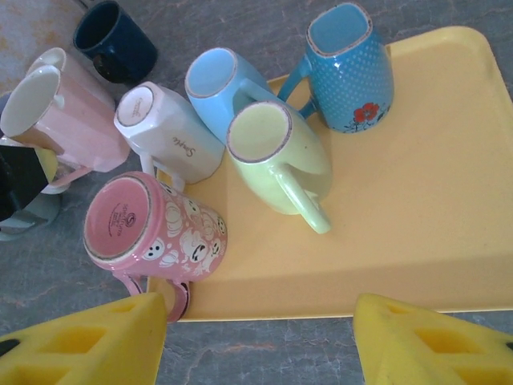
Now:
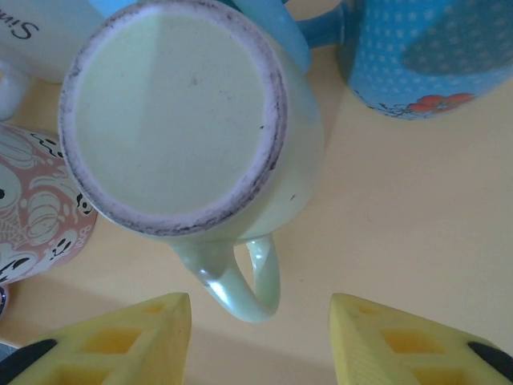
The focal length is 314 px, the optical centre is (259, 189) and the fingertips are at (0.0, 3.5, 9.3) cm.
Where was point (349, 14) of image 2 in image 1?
[313, 98]
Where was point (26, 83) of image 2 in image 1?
[184, 185]
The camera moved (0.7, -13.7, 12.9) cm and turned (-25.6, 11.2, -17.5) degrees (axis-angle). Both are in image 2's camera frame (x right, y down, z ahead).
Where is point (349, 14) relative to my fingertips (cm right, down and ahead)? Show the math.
Match in image 1: (313, 98)
Lens distortion: small
With the camera's turn undone = (313, 98) rotated by (25.6, -11.2, 17.5) degrees = (312, -65)
Parallax in y = -65 - 14 = -79 px
Pixels from centre = -65 - 189 = -254 px
Depth = (focal length * move down - pixels from centre * move ahead) / parallax = (314 * (-13.7) - (-254) * 12.9) / (-79) = (-4301.8 - (-3276.6)) / (-79) = -1025.2 / (-79) = 13.0 cm
Right of the camera = (x - centre x) * depth / focal length = (349 - 259) * 13.0 / 314 = 3.7 cm
Down from the camera = (y - centre y) * depth / focal length = (14 - 189) * 13.0 / 314 = -7.2 cm
Offset = (right, down, depth) - fingertips = (3.7, -7.2, 13.0) - (0.0, 3.5, 9.3) = (3.7, -10.7, 3.7) cm
Between the fingers? no
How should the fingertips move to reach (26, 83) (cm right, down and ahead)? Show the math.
Match in image 1: (184, 185)
Lens distortion: small
With the camera's turn undone = (184, 185) rotated by (25.6, -11.2, 17.5) degrees = (130, -11)
Parallax in x = 130 - 26 = 104 px
Pixels from centre = 130 - 259 = -129 px
Depth = (focal length * move right - pixels from centre * move ahead) / parallax = (314 * 0.7 - (-129) * 12.9) / 104 = (219.8 - (-1664.1)) / 104 = 1883.9 / 104 = 18.1 cm
Right of the camera ≈ -13.6 cm
Down from the camera ≈ -6.2 cm
Offset = (right, down, depth) - fingertips = (-13.6, -6.2, 18.1) - (0.0, 3.5, 9.3) = (-13.6, -9.7, 8.8) cm
Between the fingers? no
